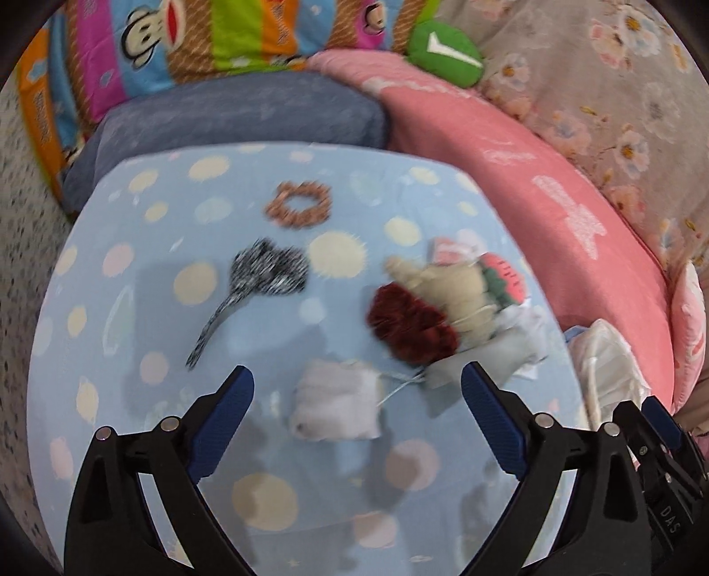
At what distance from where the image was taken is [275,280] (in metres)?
0.23

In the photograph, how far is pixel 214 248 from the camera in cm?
25.3

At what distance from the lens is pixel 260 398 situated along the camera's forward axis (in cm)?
19.2

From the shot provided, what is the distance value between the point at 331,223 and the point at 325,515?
0.944ft

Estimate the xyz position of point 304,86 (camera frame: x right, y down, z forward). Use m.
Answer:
(-0.145, -0.569, 0.609)

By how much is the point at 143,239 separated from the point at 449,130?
598 millimetres

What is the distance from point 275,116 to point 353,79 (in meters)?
0.34

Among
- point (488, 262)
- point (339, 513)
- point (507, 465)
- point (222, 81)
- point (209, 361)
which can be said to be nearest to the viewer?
point (507, 465)

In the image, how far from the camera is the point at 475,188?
1.484 feet

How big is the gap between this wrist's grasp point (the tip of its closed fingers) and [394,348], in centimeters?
10.4

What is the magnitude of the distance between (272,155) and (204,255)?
20.2cm

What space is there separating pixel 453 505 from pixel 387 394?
0.12 m

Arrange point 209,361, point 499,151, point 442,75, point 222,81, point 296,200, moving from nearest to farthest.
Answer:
point 209,361, point 296,200, point 499,151, point 222,81, point 442,75

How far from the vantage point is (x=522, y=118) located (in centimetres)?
83.9

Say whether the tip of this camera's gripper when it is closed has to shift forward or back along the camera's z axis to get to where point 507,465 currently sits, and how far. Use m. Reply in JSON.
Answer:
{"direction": "back", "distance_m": 0.066}

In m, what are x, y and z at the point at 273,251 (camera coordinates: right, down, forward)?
(-0.071, -0.031, 0.228)

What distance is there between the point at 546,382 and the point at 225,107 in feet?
2.50

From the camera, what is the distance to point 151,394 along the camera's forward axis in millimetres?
166

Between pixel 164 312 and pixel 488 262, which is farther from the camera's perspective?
pixel 488 262

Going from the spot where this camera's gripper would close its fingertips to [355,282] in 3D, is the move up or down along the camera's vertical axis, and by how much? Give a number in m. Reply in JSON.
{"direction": "up", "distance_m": 0.040}

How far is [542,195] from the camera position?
42.6 cm

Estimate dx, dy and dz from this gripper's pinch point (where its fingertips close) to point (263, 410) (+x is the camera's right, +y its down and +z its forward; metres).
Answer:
(-0.071, 0.060, 0.057)

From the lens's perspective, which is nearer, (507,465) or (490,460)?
(507,465)

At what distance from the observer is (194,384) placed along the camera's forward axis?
0.18 m

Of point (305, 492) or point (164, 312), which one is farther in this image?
point (164, 312)

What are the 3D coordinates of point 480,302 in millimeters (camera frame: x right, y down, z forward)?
(122, 14, 247)

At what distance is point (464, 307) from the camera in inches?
9.68
